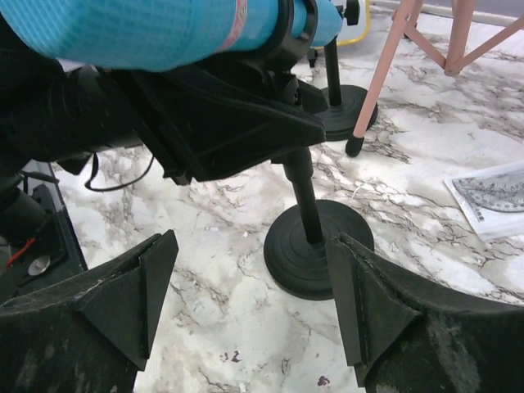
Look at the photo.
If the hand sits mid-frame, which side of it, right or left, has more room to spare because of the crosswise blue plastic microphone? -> Right.
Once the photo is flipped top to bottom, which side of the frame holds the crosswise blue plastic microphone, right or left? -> Left.
